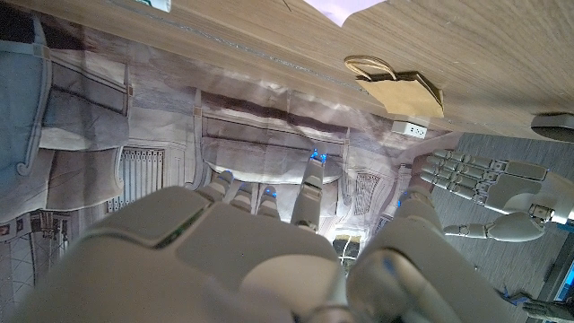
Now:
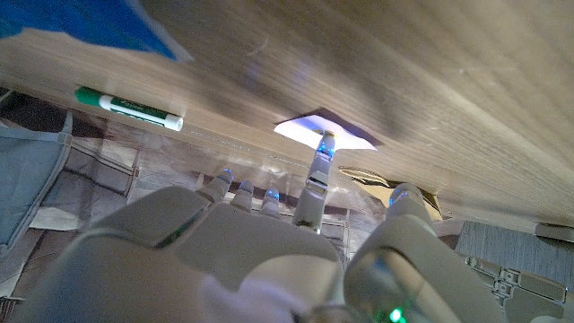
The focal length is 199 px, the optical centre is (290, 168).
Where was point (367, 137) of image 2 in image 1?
out of view
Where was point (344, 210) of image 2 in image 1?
[345, 128]
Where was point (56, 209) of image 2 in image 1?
[60, 129]
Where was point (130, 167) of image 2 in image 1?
[122, 84]
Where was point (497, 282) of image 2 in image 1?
[486, 172]
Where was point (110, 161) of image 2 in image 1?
[99, 77]
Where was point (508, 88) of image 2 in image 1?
out of view
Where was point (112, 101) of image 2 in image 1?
out of view
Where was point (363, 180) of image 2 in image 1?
[369, 77]
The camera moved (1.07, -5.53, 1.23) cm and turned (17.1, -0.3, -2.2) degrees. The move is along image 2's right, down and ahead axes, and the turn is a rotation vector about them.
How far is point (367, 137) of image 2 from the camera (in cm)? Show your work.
Match in image 1: out of view, so can't triangulate
Depth ≈ 16.3 cm
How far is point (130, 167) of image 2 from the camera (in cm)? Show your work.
Match in image 1: (122, 84)
Lens distortion: small, but non-square pixels can throw off triangulation
Depth ≈ 55.8 cm
